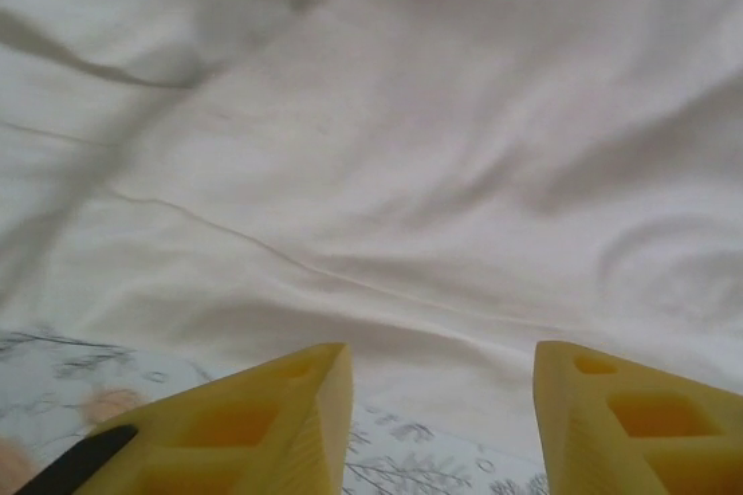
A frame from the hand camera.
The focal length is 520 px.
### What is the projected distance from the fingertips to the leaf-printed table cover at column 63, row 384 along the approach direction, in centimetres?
6.4 centimetres.

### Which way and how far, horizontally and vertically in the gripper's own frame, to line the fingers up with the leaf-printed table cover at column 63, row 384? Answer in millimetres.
Left: 134 millimetres / down: 77 millimetres.

